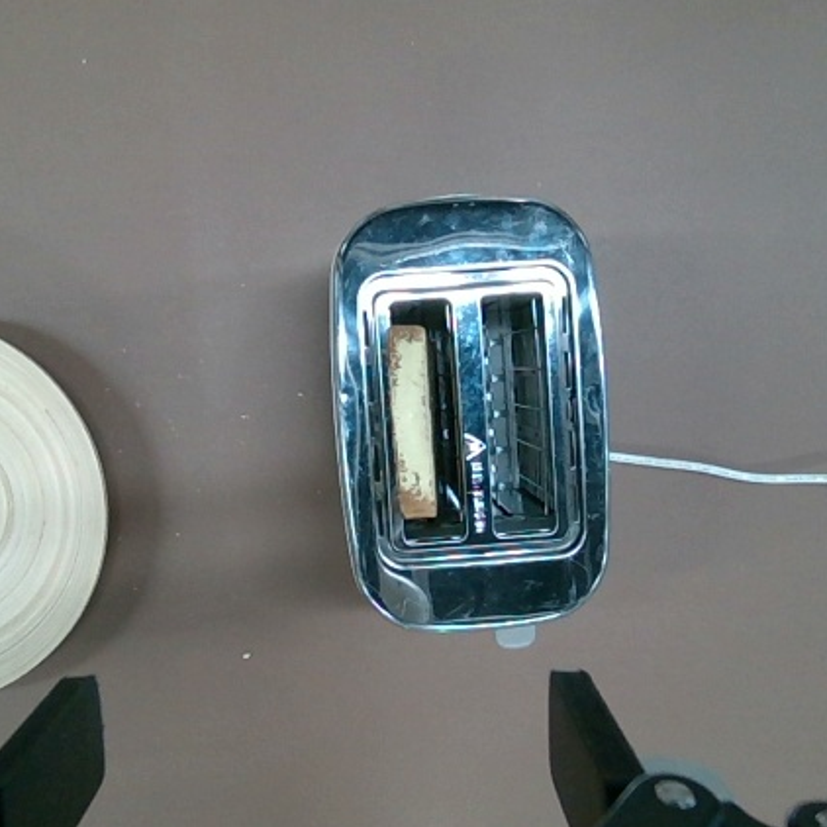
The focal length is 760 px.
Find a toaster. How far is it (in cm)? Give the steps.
Pixel: (471, 392)
Opposite edges: (459, 199), (481, 628)
Apparent size = sqrt((481 - 459)^2 + (628 - 199)^2) = 430 px
Actual size ≈ 24.3 cm
Depth = focal length * actual size / apparent size = 760 * 24.3 / 430 = 42.9 cm
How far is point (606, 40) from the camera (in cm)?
59.2
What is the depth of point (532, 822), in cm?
62.5
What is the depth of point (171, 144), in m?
0.592
